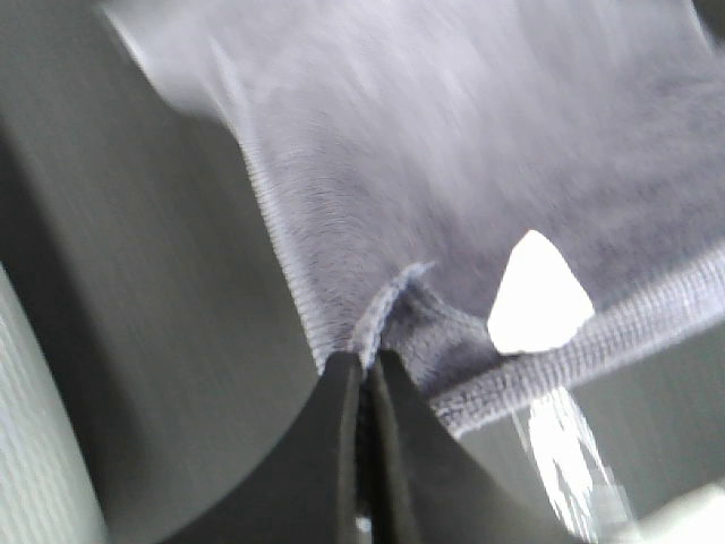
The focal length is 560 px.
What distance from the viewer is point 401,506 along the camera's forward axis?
0.224ft

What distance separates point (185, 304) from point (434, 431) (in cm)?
28.5

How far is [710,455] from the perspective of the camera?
0.37 metres

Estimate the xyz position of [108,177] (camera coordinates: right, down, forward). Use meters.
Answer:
(-0.151, -0.042, 0.337)

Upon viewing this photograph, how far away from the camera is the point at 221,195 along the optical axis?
34.7cm

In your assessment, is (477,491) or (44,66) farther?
(44,66)

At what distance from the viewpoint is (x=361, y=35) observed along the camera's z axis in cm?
33.9

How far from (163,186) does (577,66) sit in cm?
25.7

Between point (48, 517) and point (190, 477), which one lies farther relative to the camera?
point (190, 477)

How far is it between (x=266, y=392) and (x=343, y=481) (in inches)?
11.48

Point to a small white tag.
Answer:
(539, 296)

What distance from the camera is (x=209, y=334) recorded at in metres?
0.35

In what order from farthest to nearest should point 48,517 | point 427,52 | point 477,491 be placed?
point 427,52
point 48,517
point 477,491

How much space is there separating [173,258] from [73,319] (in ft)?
0.22

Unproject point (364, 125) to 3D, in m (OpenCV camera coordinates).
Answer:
(0.002, -0.072, 0.329)

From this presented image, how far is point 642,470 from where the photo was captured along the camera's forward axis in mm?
370

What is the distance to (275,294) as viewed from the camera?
0.35 m

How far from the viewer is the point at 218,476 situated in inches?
13.75
